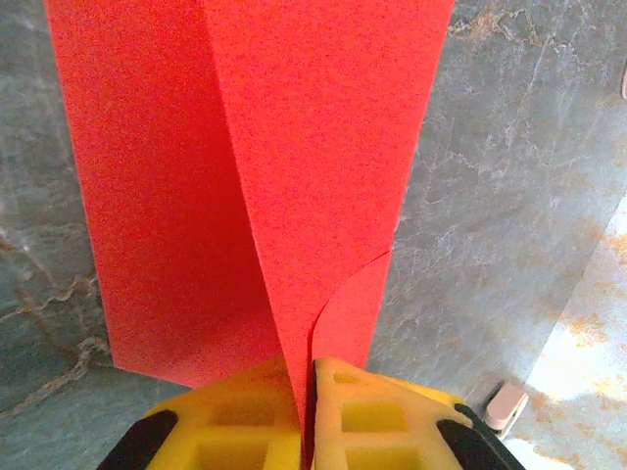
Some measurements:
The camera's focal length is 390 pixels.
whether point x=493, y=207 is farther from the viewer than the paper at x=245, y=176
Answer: Yes
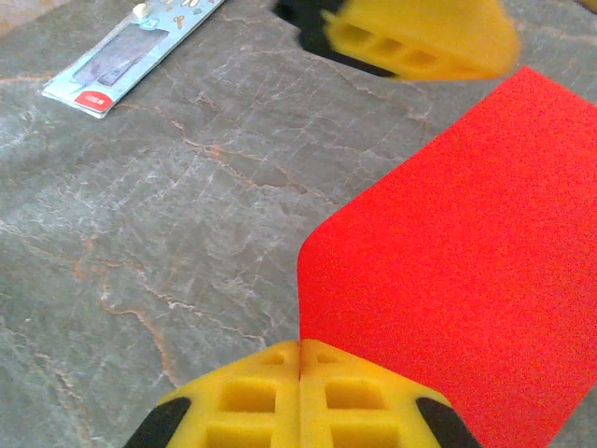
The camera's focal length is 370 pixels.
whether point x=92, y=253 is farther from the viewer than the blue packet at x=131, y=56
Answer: No
